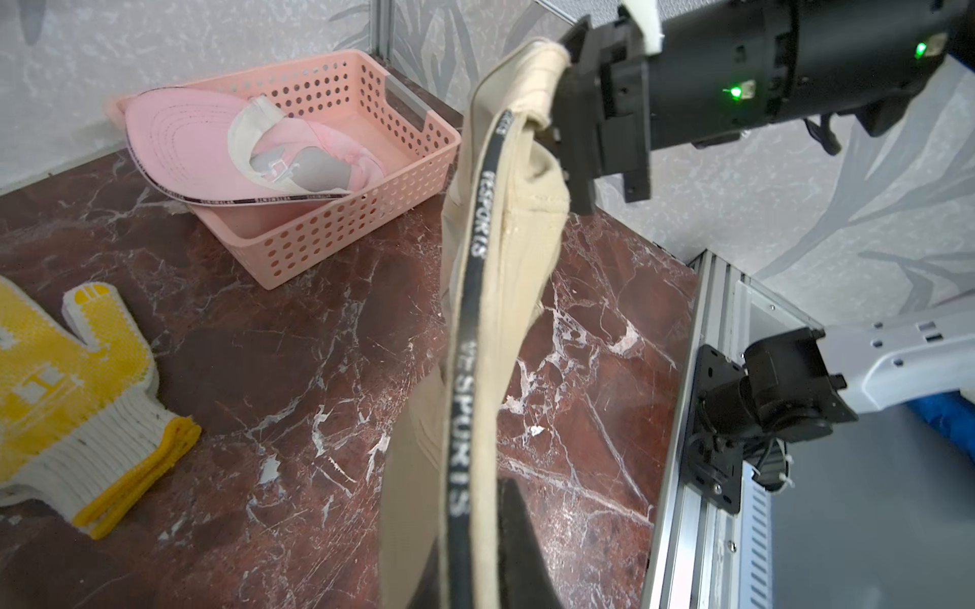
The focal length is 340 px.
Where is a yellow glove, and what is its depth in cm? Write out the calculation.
Pixel: (93, 440)
Edges: (100, 282), (100, 537)
Size in the image = 537 - 282 = 255 px
True size ~ 19.7 cm
Distance = focal length * true size / size in the image = 340 * 19.7 / 255 = 26.3 cm
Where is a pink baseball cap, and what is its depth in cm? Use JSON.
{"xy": [218, 148], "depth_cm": 33.7}
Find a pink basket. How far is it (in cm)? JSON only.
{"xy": [282, 237], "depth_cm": 31.6}
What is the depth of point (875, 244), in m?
0.512
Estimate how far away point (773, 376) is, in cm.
34.2
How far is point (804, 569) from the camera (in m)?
0.377
